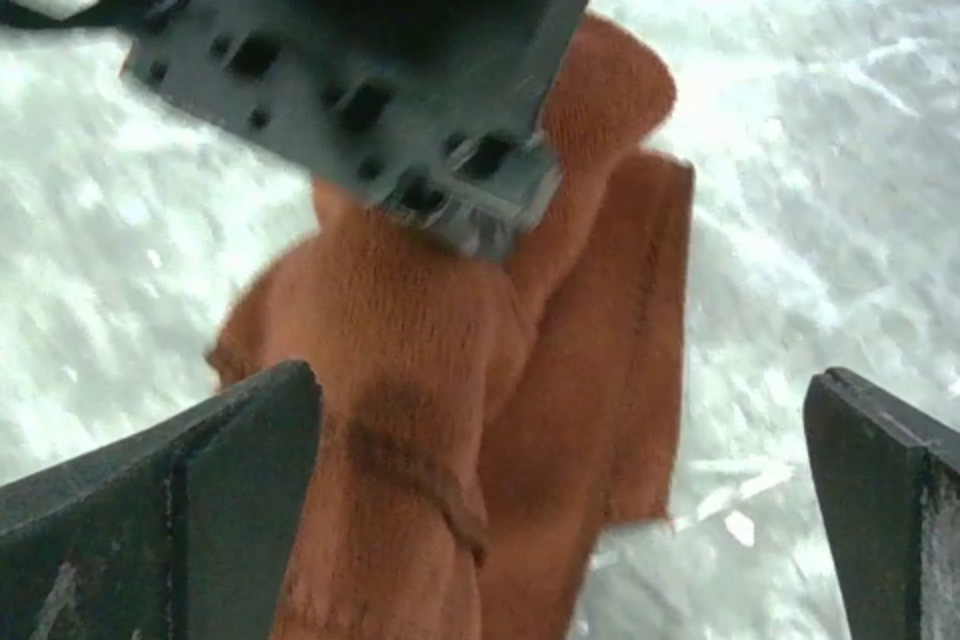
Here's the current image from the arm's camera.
Operator: After going 10 mm forward, am I still short of the brown towel at (495, 369)?
Robot: Yes
Operator: For this frame, decide whether the end effector is aligned with the brown towel at (495, 369) to within 50 mm.
Robot: Yes
